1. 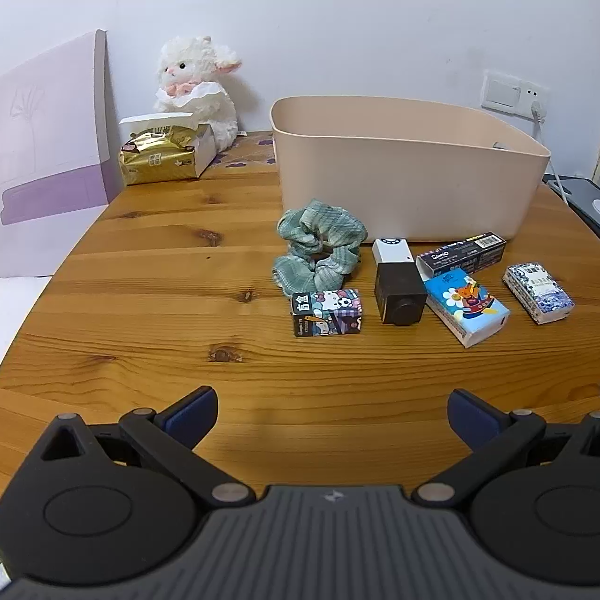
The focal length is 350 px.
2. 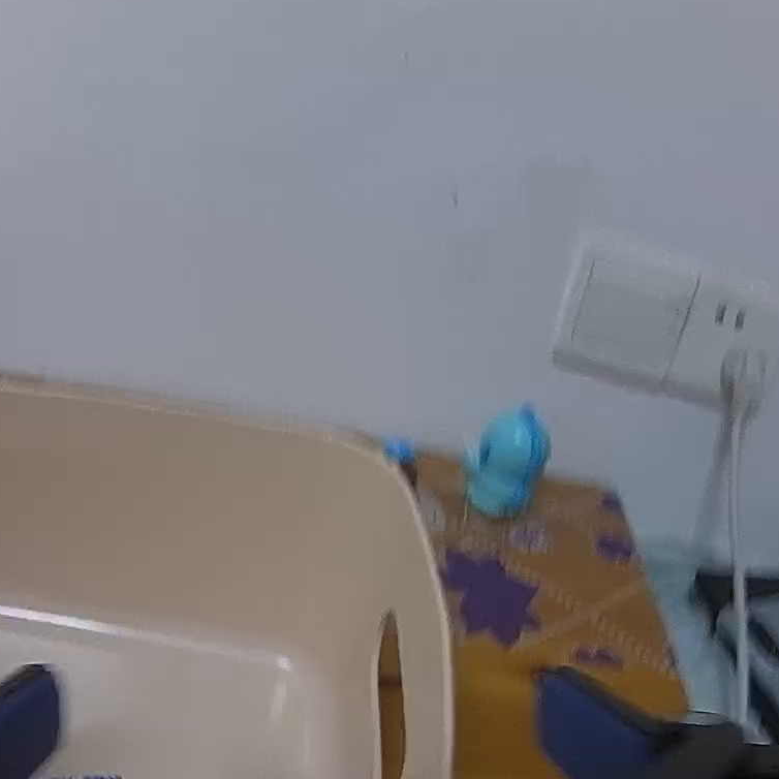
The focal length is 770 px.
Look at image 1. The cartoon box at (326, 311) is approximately 3.5 centimeters in width.
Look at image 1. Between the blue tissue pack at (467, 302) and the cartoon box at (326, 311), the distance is 11.5 centimeters.
